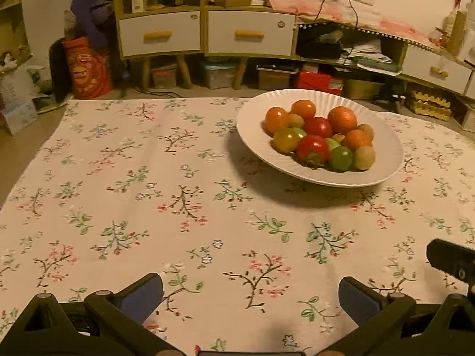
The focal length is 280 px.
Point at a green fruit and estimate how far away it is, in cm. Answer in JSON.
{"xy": [342, 157], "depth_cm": 28.6}
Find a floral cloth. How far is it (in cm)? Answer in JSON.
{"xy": [134, 189], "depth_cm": 28.3}
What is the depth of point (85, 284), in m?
0.208
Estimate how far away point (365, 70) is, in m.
1.064
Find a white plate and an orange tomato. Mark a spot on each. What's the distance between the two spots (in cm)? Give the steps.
White plate: pixel (250, 120), depth ≈ 32.6 cm
Orange tomato: pixel (276, 117), depth ≈ 31.6 cm
Gap across the image ≈ 3.2 cm
Depth gap = 32.6 - 31.6 = 1.0 cm
Straight-line distance = √(gap across the image² + depth gap²) = √(3.2² + 1.0²) = 3.4 cm
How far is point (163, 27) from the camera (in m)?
0.920
